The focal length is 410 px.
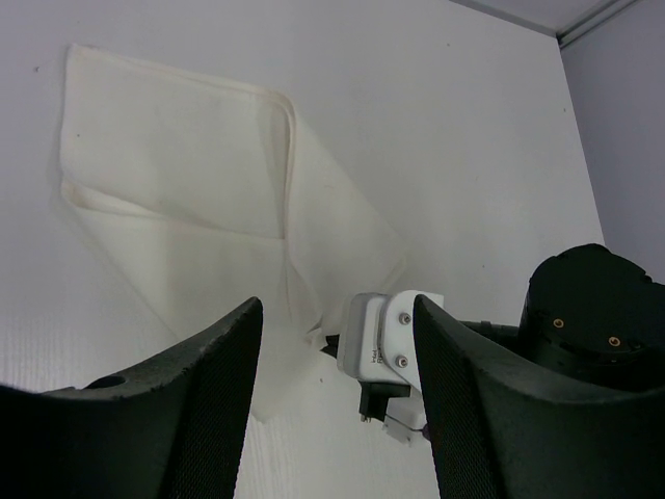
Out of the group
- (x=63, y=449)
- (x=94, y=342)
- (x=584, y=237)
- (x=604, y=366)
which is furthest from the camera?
(x=584, y=237)

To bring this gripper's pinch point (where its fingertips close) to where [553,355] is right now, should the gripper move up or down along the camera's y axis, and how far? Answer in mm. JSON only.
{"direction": "down", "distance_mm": 30}

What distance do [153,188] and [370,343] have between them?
10.02 inches

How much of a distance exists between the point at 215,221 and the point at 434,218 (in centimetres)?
26.6

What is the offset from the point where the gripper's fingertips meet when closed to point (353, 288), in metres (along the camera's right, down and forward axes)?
(0.018, 0.020, 0.278)

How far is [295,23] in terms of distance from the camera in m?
0.454

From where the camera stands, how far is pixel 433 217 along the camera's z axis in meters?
0.502

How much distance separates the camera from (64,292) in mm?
305

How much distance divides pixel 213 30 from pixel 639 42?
70.7 cm

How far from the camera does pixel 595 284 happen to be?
0.189 m

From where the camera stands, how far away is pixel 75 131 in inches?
12.89

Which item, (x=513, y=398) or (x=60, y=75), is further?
(x=60, y=75)

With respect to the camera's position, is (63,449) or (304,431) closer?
(63,449)

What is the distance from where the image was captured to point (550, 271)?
0.199 m

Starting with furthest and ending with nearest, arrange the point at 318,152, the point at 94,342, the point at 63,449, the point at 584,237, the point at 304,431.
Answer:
the point at 584,237 > the point at 318,152 > the point at 304,431 > the point at 94,342 > the point at 63,449

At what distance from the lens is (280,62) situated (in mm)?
435

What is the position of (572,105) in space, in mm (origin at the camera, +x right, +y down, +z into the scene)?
(415, -259, 716)

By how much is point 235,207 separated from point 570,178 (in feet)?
1.865

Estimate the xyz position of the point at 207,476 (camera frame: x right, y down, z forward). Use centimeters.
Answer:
(-2.9, 4.9, 8.8)

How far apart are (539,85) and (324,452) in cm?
65.3

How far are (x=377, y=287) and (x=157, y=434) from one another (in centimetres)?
38.5

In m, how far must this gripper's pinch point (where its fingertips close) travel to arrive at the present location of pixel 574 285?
0.121

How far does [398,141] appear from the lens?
496 mm

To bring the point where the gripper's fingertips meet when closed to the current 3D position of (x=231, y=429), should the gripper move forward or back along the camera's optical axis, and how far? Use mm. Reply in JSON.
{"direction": "back", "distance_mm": 43}

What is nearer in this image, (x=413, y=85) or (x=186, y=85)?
(x=186, y=85)

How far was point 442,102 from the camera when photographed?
54.8 cm

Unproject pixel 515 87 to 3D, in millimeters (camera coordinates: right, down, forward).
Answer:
(281, -259, 640)
